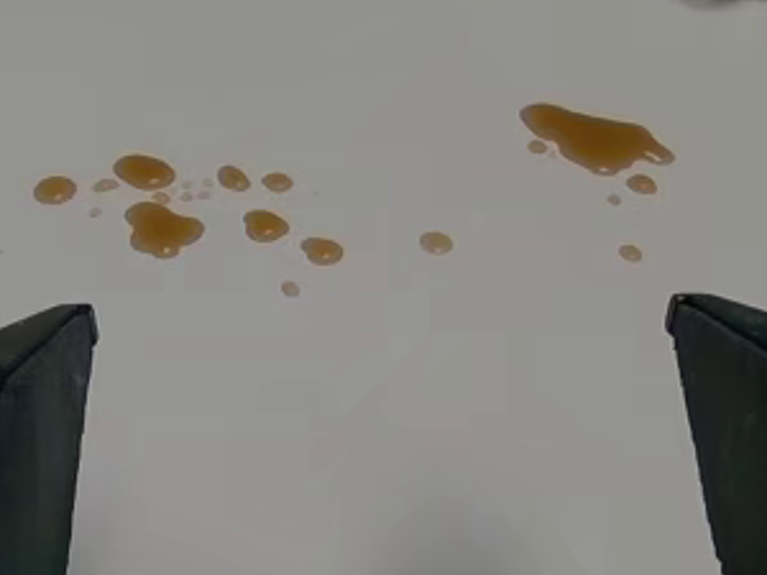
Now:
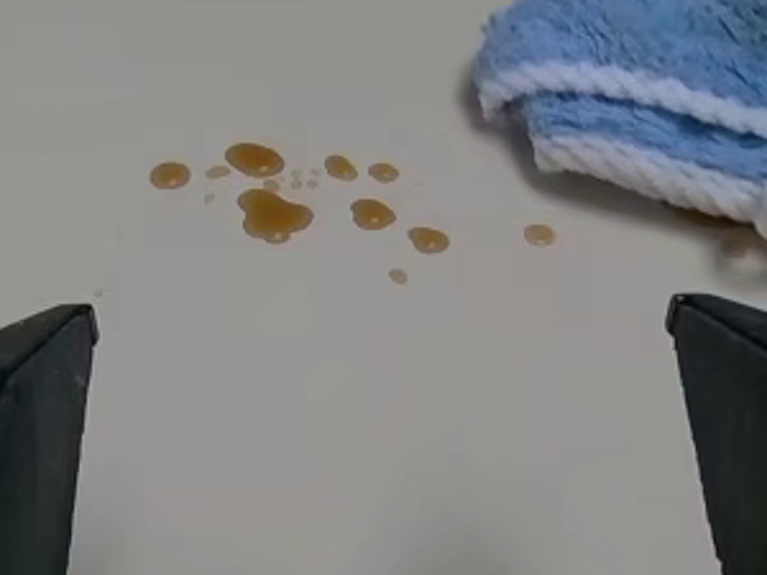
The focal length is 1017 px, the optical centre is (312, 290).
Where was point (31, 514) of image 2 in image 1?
on the gripper
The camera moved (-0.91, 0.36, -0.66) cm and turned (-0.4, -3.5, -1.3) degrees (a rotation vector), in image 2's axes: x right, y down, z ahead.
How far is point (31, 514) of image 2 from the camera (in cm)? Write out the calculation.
In image 1: it moves with the camera, so can't triangulate
Depth ≈ 10.1 cm
